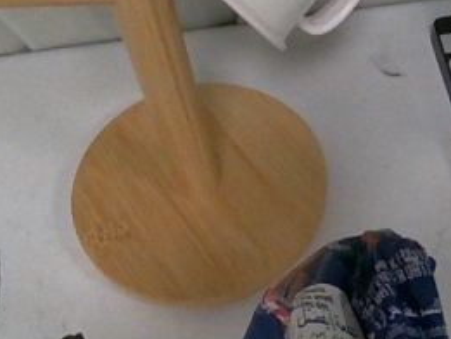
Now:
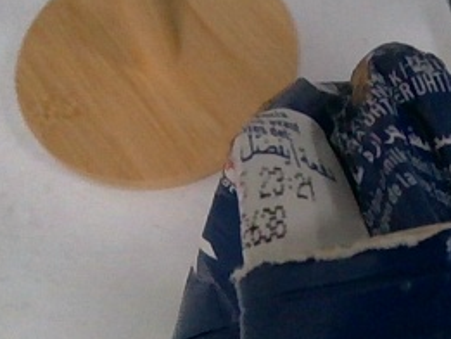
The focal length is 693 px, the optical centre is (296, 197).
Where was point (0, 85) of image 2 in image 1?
[55, 206]
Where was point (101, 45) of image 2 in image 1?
[149, 172]
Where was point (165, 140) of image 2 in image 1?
[208, 262]
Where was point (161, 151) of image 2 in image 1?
[205, 272]
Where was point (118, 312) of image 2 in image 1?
out of view
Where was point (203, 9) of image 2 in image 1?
[240, 139]
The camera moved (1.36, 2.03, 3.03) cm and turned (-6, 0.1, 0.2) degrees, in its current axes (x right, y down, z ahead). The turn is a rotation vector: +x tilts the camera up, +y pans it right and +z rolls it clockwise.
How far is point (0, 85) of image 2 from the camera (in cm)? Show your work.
In image 1: (55, 206)
Lens distortion: small
Without the rotation = (55, 206) rotated by (6, -0.1, -0.2) degrees = (53, 134)
Disparity in x = 53 - 0 = 53 px
Pixels from centre = 53 - 296 = -243 px
Depth = (focal length × move right - pixels from centre × move ahead) / disparity = (693 × 1.36 - (-243) × 3.03) / 53 = (942.48 - (-736.29)) / 53 = 1678.77 / 53 = 31.7 cm
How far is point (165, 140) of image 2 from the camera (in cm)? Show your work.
In image 1: (208, 262)
Lens distortion: small
Without the rotation = (208, 262) rotated by (6, -0.1, -0.2) degrees = (207, 190)
Disparity in y = 190 - 140 = 50 px
Pixels from centre = 190 - 197 = -7 px
Depth = (focal length × move down - pixels from centre × move ahead) / disparity = (693 × 2.03 - (-7) × 3.03) / 50 = (1406.79 - (-21.21)) / 50 = 1428 / 50 = 28.6 cm
